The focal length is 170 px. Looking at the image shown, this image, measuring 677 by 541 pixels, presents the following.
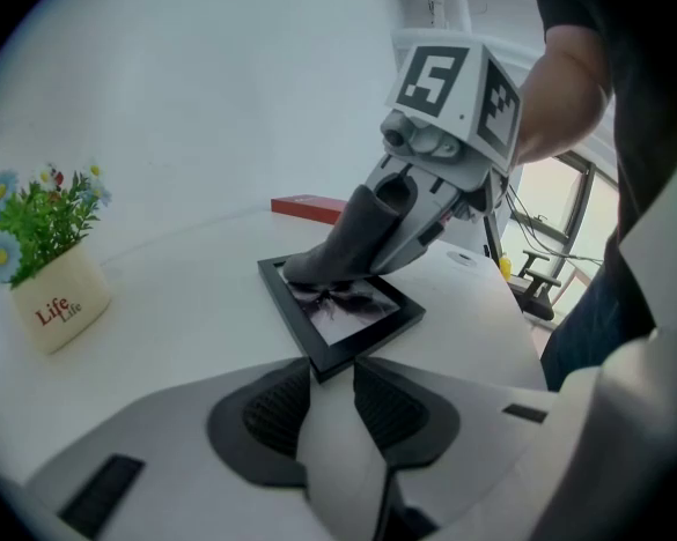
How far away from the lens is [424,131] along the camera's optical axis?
104 mm

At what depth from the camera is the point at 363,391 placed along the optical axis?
0.099 meters

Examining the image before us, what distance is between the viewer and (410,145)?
0.386 ft

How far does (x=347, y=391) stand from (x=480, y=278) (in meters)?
0.299

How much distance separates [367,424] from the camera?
81 millimetres

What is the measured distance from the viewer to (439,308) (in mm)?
179

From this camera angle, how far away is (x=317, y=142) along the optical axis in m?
0.556

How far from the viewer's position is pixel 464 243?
1493 mm

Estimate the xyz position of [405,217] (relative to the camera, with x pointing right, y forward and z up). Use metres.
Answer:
(0.055, 0.136, 0.044)

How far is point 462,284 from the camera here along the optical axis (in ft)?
0.758

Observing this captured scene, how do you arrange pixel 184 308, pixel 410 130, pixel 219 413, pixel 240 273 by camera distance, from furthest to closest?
pixel 240 273, pixel 184 308, pixel 410 130, pixel 219 413

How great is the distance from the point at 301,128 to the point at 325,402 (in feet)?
2.194

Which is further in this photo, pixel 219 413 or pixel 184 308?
pixel 184 308

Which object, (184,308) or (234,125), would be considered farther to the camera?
(234,125)

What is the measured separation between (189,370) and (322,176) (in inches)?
28.31

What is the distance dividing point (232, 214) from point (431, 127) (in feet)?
1.465

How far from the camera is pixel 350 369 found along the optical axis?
11.1cm

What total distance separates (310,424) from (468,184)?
0.178 meters

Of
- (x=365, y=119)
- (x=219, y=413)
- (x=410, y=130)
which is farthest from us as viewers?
(x=365, y=119)

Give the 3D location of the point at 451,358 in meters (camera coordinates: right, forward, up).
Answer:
(0.095, 0.122, -0.073)

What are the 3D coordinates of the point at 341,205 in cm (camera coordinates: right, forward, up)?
(1.0, 45.8, 17.8)

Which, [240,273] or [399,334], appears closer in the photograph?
[399,334]

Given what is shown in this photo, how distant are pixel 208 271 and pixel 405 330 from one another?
0.230 metres
